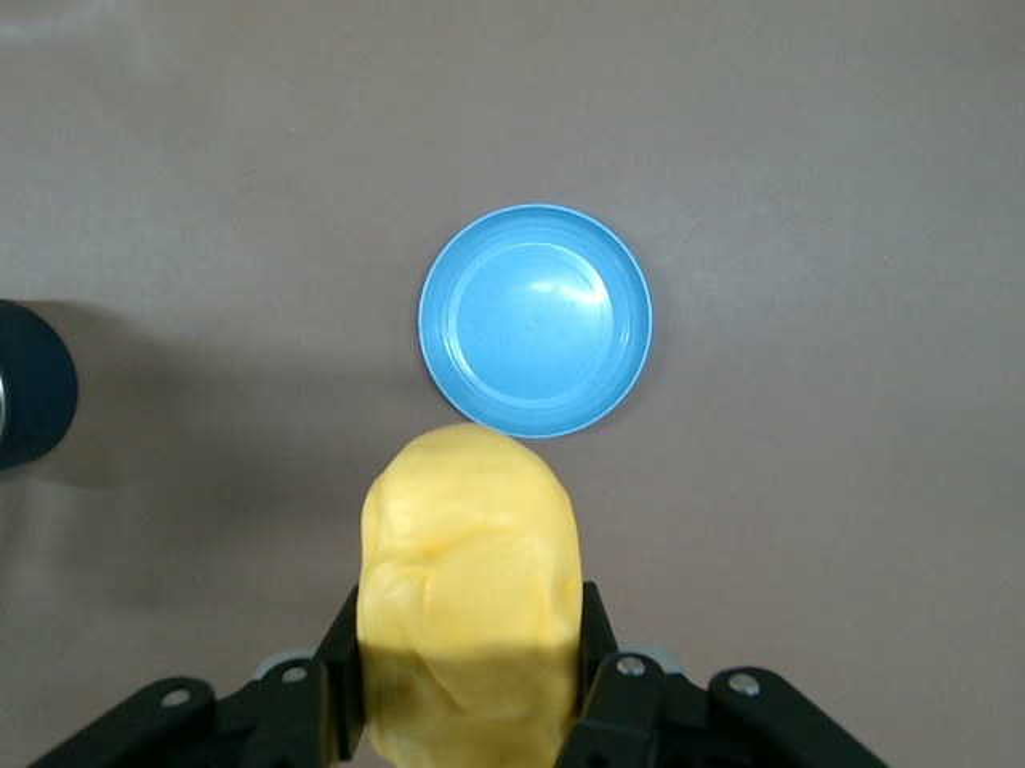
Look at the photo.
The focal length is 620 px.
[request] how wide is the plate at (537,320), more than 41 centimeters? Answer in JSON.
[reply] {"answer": false}
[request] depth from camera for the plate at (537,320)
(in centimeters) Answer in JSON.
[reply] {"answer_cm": 54.4}
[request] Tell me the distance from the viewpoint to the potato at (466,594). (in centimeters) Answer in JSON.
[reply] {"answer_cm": 12.1}
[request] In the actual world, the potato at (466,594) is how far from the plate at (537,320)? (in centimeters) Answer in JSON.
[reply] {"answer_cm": 43.5}
